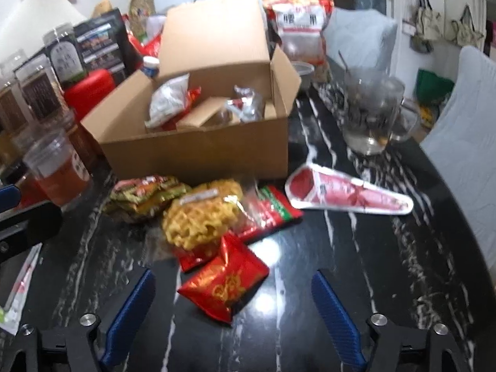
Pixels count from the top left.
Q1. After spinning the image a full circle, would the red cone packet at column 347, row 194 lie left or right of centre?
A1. Right

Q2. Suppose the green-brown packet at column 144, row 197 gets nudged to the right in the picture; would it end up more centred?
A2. Yes

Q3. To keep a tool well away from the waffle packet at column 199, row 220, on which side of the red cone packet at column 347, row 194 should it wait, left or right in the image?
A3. Right

